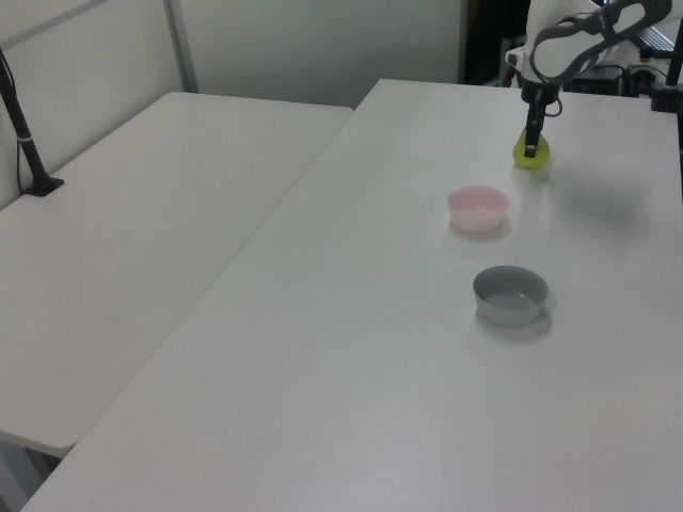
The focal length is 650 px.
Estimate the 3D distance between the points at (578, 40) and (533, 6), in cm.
16.4
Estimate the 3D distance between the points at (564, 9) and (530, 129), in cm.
24.2
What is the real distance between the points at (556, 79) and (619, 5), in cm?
16.4
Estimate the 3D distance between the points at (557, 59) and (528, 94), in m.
0.198
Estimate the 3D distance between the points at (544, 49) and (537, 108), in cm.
21.0
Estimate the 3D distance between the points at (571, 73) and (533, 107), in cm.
20.0
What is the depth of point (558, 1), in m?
1.181
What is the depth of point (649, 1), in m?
0.992
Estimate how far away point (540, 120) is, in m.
1.350
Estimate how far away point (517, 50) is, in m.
1.332
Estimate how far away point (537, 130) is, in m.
1.331
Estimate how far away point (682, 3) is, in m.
0.984
